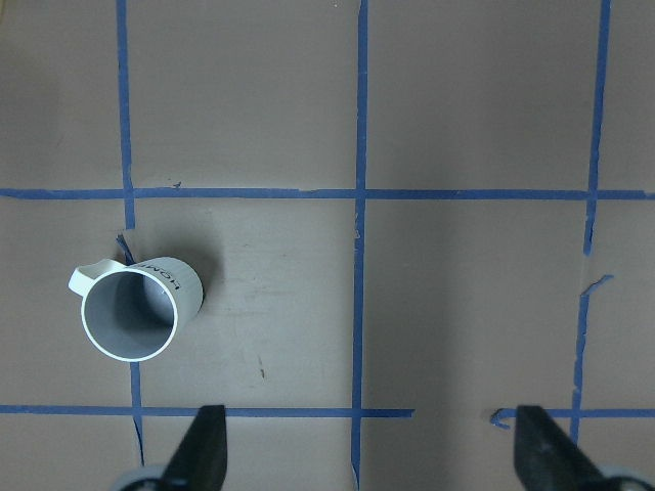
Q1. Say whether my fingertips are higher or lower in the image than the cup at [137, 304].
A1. lower

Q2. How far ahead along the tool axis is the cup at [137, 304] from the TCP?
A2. roughly 33.4 cm

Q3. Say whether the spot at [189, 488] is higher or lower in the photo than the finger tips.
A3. lower

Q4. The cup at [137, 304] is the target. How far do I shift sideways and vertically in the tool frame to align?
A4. 21.7 cm to the left, then 4.1 cm down

